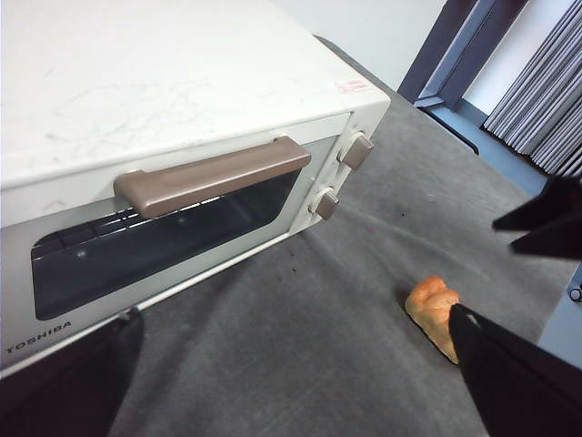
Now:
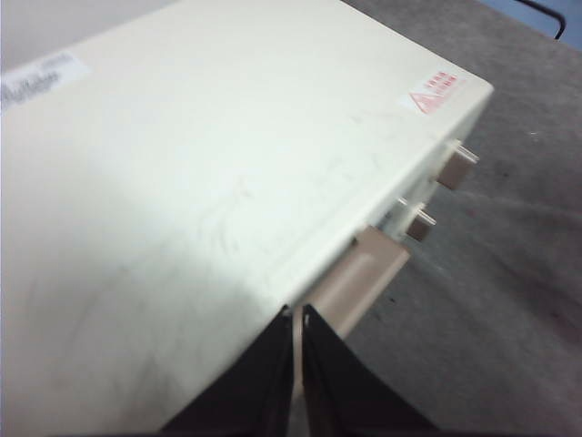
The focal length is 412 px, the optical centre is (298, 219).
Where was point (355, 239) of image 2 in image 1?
[275, 139]
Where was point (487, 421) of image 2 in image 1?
[349, 368]
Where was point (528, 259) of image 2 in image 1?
[406, 271]
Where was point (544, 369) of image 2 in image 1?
[401, 345]
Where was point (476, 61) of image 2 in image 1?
[398, 138]
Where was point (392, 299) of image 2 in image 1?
[294, 270]
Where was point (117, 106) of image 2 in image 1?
[131, 16]
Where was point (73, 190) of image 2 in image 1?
[89, 42]
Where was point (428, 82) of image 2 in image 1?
[349, 82]
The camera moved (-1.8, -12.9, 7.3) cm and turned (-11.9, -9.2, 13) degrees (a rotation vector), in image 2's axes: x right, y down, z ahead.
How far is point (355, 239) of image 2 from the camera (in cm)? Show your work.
In image 1: (275, 139)
Lens distortion: small
With the camera's turn undone = (275, 139) rotated by (11.9, 9.2, -13) degrees = (313, 46)
Disparity in y = 46 - 239 = -193 px
Pixels from centre = 46 - 219 = -173 px
Depth = (focal length * move down - pixels from centre * move ahead) / disparity = (412 * (-12.9) - (-173) * 7.3) / (-193) = (-5314.8 - (-1262.9)) / (-193) = -4051.9 / (-193) = 21.0 cm
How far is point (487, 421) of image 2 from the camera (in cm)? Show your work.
In image 1: (349, 368)
Lens distortion: small
With the camera's turn undone = (349, 368) rotated by (11.9, 9.2, -13) degrees = (436, 259)
Disparity in y = 259 - 421 = -162 px
Pixels from centre = 259 - 219 = 40 px
Depth = (focal length * move down - pixels from centre * move ahead) / disparity = (412 * (-12.9) - 40 * 7.3) / (-162) = (-5314.8 - 292) / (-162) = -5606.8 / (-162) = 34.6 cm
